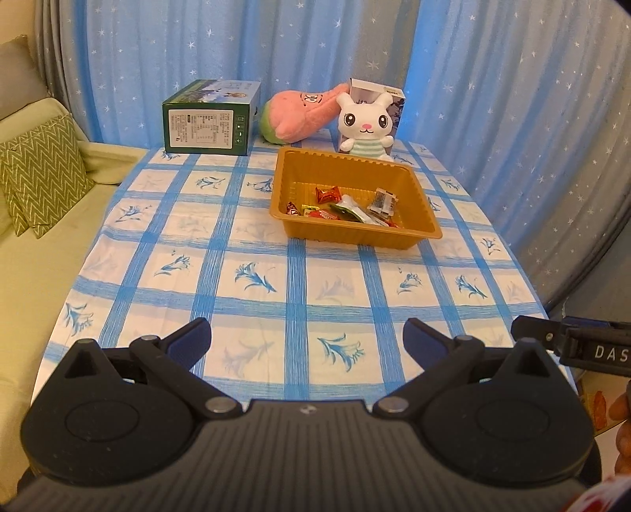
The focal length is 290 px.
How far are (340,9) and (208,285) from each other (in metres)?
0.865

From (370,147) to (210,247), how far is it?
0.411 meters

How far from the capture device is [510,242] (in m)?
1.067

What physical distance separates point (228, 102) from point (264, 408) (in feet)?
2.070

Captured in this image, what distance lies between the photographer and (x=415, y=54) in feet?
2.358

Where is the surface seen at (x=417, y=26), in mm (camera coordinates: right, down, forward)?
(331, -675, 653)

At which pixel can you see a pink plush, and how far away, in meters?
(299,114), 0.646 meters

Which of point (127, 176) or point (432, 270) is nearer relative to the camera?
point (432, 270)

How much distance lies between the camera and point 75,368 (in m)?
0.064

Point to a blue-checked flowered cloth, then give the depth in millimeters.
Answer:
(252, 275), 408 millimeters

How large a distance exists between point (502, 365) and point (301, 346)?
0.294m

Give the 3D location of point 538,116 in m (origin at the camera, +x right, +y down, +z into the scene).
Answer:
(0.793, -0.456, 0.697)

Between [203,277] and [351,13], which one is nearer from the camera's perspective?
[203,277]

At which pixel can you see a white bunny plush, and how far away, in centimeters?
(364, 124), 59.4 centimeters

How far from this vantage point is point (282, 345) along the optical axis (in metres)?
0.337

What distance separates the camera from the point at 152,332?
0.317m

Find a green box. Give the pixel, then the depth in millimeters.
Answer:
[208,122], 580 millimeters

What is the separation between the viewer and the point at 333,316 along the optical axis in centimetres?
37.9

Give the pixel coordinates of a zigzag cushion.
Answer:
(43, 173)

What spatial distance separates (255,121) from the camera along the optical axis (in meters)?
0.700

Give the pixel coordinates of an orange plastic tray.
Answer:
[292, 184]

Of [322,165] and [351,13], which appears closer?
[322,165]

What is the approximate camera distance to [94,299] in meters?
0.326
